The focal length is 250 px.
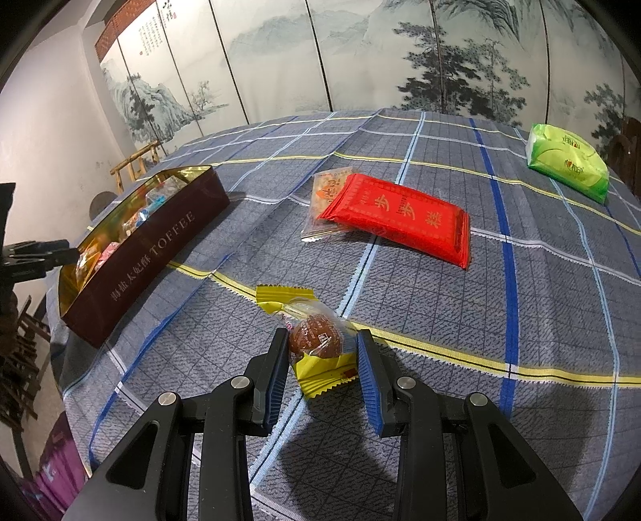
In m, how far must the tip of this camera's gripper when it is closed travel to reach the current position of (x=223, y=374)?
0.07

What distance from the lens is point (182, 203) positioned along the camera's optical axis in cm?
22.1

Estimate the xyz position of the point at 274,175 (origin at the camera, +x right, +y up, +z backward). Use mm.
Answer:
(-60, 126, -300)

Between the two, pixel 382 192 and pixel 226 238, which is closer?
pixel 382 192

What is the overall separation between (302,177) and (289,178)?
0.02 m

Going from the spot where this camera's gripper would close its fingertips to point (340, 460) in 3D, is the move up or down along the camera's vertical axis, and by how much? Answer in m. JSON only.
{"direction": "down", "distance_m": 0.052}

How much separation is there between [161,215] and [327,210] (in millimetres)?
164

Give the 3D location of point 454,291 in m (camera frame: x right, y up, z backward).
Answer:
(0.084, -0.012, -0.141)

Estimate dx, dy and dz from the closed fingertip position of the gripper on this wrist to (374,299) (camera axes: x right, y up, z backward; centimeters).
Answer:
(3.2, 2.0, -2.0)

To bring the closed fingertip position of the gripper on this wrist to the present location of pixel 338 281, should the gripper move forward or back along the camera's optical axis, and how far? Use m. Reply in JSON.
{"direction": "forward", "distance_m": 0.036}

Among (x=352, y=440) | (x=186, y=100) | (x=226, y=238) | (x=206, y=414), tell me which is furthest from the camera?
(x=186, y=100)

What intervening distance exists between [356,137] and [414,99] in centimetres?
71.7

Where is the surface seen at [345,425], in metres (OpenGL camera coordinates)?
(0.012, -0.074, -0.104)

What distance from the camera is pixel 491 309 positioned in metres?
0.13

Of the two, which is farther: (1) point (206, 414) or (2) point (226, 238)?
(2) point (226, 238)

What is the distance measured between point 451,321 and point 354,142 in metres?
0.30

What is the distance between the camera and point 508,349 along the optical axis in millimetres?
107

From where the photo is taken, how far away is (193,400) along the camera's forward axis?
70 millimetres

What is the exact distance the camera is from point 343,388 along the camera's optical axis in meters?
0.12

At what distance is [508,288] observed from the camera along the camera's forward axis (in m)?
0.13

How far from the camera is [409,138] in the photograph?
0.32 metres

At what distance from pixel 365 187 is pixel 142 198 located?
34.7 centimetres

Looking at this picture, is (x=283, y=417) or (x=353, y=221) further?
(x=353, y=221)

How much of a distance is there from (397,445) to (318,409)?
44 mm

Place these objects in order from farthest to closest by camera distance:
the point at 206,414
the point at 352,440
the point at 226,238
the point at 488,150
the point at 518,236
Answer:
the point at 488,150, the point at 226,238, the point at 518,236, the point at 352,440, the point at 206,414

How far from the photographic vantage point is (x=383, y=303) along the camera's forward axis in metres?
0.15

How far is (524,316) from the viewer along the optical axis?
0.378ft
